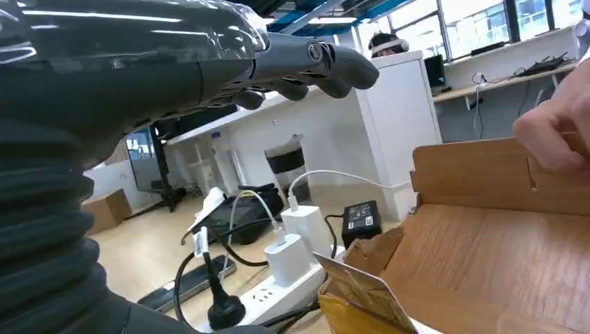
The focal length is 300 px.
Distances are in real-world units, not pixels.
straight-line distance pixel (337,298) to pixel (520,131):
6.9 inches
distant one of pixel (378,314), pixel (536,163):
Pixel (536,163)
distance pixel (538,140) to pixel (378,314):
6.1 inches
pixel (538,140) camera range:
7.8 inches
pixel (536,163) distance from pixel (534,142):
1.4 inches
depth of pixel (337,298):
8.5 inches
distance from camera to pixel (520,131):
8.2 inches
